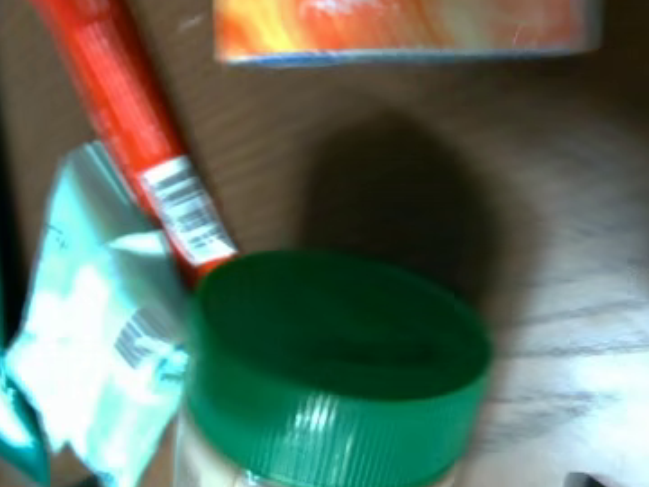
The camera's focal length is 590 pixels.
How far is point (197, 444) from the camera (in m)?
0.108
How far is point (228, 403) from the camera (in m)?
0.099
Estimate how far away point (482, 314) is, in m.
0.147
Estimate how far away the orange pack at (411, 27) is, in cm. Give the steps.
True size ~ 7.7 cm
Edge pixels: (217, 27), (597, 27)
Size in the image = 597 - 217 = 380 px
Depth = focal length * true size / size in the image = 590 * 7.7 / 380 = 12.0 cm
